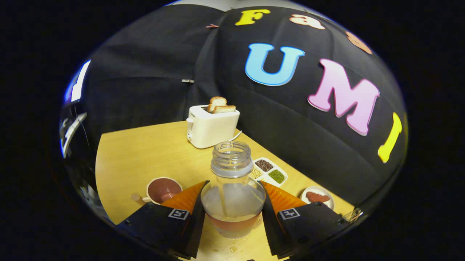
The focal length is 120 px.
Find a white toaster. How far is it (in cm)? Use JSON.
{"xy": [210, 128], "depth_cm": 42.9}
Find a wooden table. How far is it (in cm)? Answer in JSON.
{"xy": [138, 159], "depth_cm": 30.4}
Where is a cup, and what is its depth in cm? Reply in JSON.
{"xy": [163, 190], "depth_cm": 20.5}
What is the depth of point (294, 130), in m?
0.517
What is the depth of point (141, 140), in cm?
40.1
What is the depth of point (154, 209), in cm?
5.8
